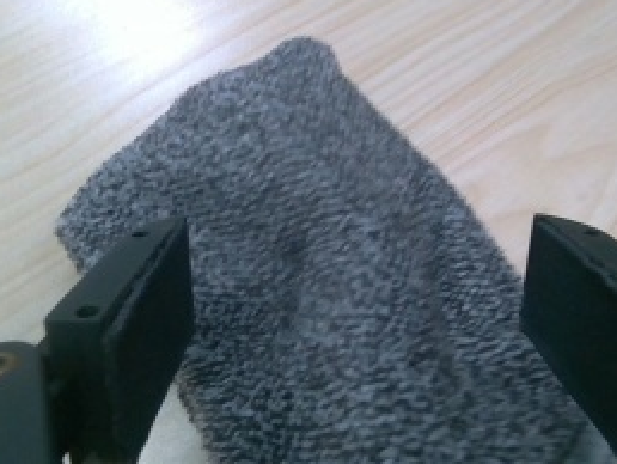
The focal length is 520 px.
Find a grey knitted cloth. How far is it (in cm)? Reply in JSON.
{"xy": [374, 393], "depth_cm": 9.3}
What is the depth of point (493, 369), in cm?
10.1
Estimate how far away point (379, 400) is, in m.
0.092
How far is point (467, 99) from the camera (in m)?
0.194
